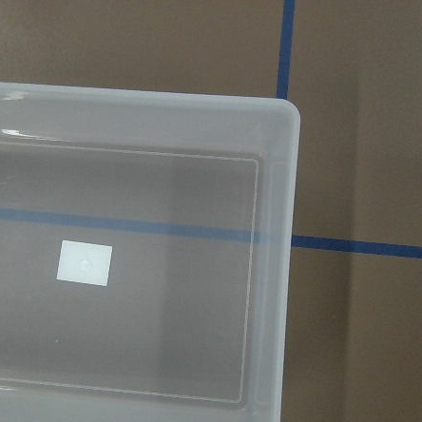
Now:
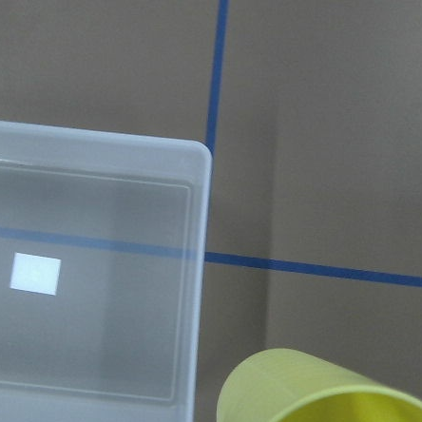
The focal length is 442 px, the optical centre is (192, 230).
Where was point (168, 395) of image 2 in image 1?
[237, 397]
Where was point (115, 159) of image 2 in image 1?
[174, 129]
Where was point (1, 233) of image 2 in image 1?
[46, 218]
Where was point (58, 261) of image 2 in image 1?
[109, 249]
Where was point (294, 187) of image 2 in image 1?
[376, 158]
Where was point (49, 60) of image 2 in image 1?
[95, 25]
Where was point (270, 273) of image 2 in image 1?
[352, 257]
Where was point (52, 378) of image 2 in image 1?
[106, 381]
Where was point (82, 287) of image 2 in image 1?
[137, 277]
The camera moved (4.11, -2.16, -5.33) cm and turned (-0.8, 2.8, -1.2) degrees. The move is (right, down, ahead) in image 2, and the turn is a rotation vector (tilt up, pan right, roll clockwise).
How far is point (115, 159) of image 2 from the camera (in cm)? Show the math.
In image 1: (174, 129)
Lens distortion: small
Corrected for the turn = (174, 129) rotated by (0.8, -2.8, 1.2) degrees = (154, 122)
Disparity in x = 154 − 115 = 39 px
Pixels from centre = 154 − 192 = -38 px
Depth = (focal length × move right − pixels from centre × move ahead) ÷ disparity = (442 × 4.11 − (-38) × (-5.33)) ÷ 39 = (1816.62 − 202.54) ÷ 39 = 1614.08 ÷ 39 = 41.4 cm
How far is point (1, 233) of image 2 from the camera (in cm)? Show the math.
In image 1: (46, 218)
Lens distortion: small
Corrected for the turn = (46, 218) rotated by (0.8, -2.8, 1.2) degrees = (22, 208)
Disparity in y = 208 − 233 = -25 px
Pixels from centre = 208 − 230 = -22 px
Depth = (focal length × move down − pixels from centre × move ahead) ÷ disparity = (442 × (-2.16) − (-22) × (-5.33)) ÷ (-25) = (-954.72 − 117.26) ÷ (-25) = -1071.98 ÷ (-25) = 42.9 cm
